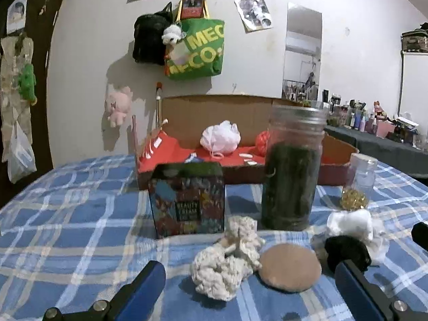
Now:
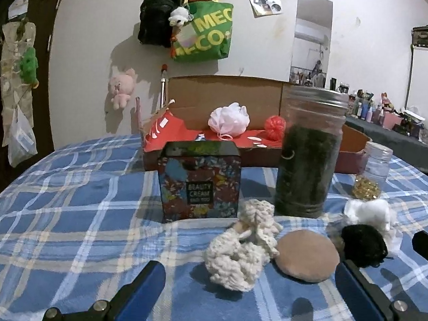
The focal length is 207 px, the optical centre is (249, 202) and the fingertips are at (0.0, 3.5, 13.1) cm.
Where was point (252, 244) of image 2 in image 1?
[233, 257]
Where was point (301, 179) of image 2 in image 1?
[284, 194]
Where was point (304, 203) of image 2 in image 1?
[289, 217]
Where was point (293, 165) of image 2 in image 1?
[276, 181]
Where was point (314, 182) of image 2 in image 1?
[297, 197]
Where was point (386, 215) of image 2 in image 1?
[368, 225]
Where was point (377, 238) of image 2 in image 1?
[359, 248]
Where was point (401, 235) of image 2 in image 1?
[387, 243]
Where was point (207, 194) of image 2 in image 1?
[195, 212]
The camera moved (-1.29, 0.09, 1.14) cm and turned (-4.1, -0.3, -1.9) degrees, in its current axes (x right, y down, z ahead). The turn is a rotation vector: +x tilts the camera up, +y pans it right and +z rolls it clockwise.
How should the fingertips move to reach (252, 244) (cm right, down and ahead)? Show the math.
Same point in image 1: (233, 257)
Lens distortion: small
With the camera's turn undone = (233, 257) rotated by (4.1, 0.3, 1.9) degrees = (233, 241)
Shift in x = 233 - 252 = -19 px
Pixels from centre = 233 - 249 = -16 px
Depth = (focal length * move right - pixels from centre * move ahead) / shift = (207 * (-1.29) - (-16) * 1.14) / (-19) = (-267.03 - (-18.24)) / (-19) = -248.79 / (-19) = 13.1 cm
Right of the camera = (x - centre x) * depth / focal length = (252 - 249) * 13.1 / 207 = 0.2 cm
Down from the camera = (y - centre y) * depth / focal length = (244 - 202) * 13.1 / 207 = 2.7 cm
Offset = (right, down, depth) - fingertips = (0.2, 2.7, 13.1) - (0.0, 3.5, 13.1) = (0.2, -0.8, 0.0) cm
Between the fingers? yes
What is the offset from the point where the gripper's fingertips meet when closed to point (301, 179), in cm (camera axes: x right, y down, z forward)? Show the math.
Same point in image 1: (284, 194)
Lens distortion: too large to triangulate
Depth by eye ~ 18.5 cm
Right of the camera ~ 4.8 cm
Down from the camera ~ -2.2 cm
Offset = (right, down, depth) - fingertips = (4.8, -2.2, 18.5) - (0.0, 3.5, 13.1) = (4.8, -5.7, 5.4) cm
Between the fingers? no
